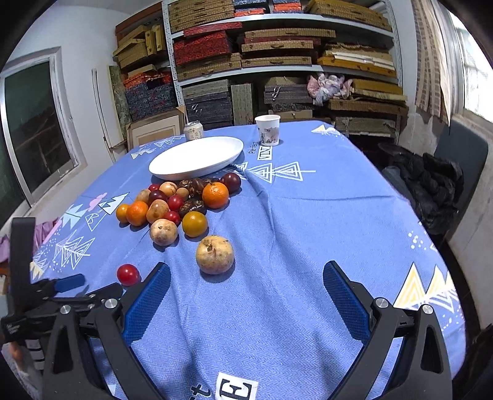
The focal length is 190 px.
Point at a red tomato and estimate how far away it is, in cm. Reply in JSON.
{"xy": [127, 274], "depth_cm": 19.9}
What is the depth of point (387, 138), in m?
1.228
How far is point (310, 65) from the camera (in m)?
1.064
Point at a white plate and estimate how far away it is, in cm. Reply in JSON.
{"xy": [204, 156], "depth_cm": 52.0}
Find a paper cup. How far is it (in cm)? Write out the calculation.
Position in the image: (267, 124)
Edges: (258, 130), (279, 130)
Size in the image = 279 - 258 = 21 px
Real size ~ 5.8 cm
Distance = focal length * real size / size in the image = 190 * 5.8 / 21 = 52.5 cm
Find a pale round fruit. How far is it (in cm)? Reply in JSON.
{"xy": [163, 232], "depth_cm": 25.2}
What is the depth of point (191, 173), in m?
0.386
